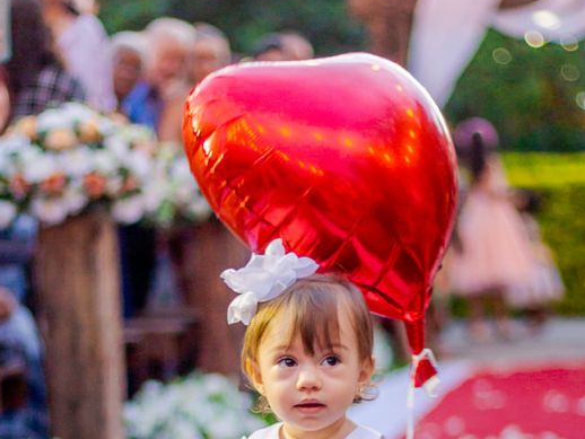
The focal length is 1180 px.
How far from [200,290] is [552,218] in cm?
640

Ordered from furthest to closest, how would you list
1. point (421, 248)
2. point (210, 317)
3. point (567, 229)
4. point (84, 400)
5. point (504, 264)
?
point (567, 229) > point (504, 264) > point (210, 317) > point (84, 400) > point (421, 248)

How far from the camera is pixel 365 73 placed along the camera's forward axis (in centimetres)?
257

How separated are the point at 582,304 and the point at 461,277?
80.6 inches

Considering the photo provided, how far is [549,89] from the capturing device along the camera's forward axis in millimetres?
19455

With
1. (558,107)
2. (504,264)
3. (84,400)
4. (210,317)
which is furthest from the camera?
(558,107)

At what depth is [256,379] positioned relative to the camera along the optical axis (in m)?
2.33

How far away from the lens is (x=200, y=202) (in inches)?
219

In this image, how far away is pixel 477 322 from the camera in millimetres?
10085

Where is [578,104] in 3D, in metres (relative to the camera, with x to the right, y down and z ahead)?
(4.82, -1.94, 19.79)

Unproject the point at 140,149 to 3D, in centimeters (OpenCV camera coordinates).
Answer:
(-56, -26, 440)

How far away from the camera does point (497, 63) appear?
1885 cm

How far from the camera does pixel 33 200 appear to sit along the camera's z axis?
410cm

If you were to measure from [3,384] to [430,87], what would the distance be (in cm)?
476

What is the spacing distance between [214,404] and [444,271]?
14.6 feet

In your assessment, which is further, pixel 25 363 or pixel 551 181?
pixel 551 181

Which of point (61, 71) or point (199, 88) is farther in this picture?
point (61, 71)

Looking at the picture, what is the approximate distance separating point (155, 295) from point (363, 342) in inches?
173

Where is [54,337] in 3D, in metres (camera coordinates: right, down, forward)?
(-0.84, 0.42, 4.21)

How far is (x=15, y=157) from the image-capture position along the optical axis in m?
4.15

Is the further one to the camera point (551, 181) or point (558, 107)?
point (558, 107)

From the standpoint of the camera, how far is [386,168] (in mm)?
2462

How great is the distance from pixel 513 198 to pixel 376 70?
7.98 metres
